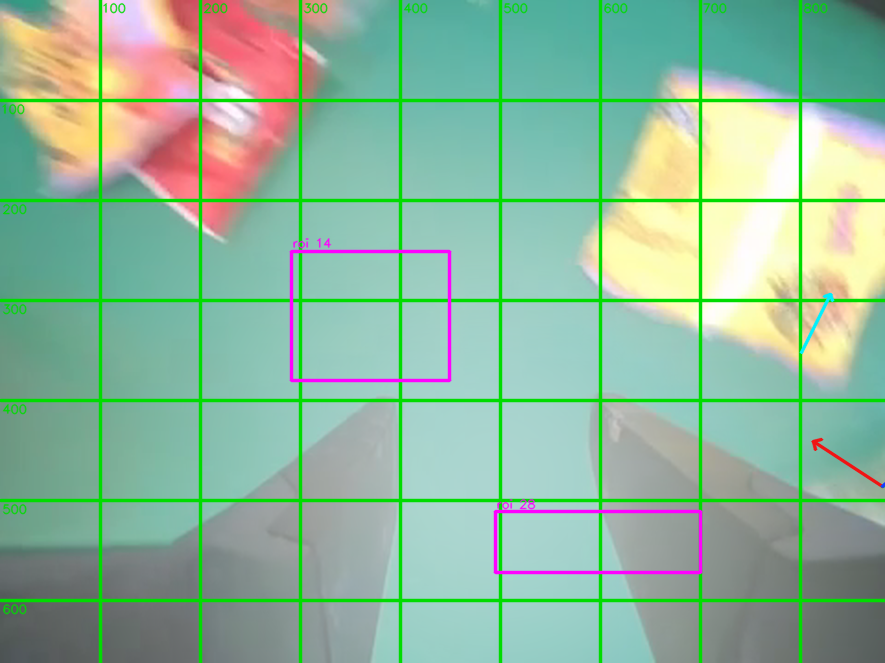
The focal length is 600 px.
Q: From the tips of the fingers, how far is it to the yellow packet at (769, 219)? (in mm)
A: Around 122 millimetres.
